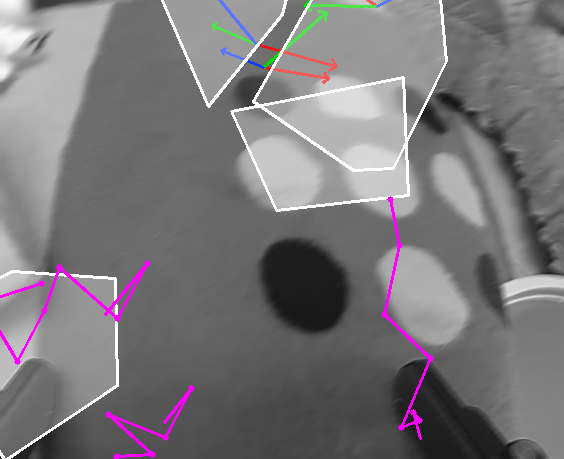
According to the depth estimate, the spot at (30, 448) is 8cm from the camera.
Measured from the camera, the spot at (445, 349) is 12cm away.
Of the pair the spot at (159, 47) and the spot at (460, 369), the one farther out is the spot at (159, 47).
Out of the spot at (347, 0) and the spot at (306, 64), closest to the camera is the spot at (306, 64).
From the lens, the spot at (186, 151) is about 15cm away.
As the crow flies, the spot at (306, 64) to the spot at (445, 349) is 15cm.
